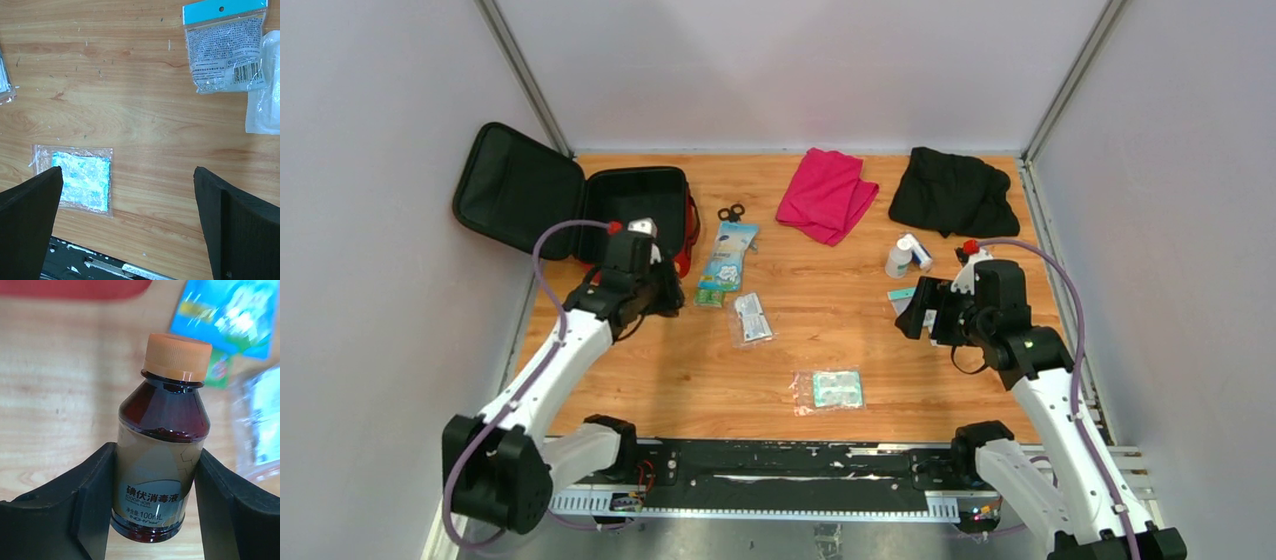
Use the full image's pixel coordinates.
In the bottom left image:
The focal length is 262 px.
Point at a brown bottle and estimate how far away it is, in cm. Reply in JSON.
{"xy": [164, 414], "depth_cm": 10.5}
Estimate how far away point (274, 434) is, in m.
0.272
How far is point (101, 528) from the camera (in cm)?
10.6
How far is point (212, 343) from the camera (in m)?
0.242
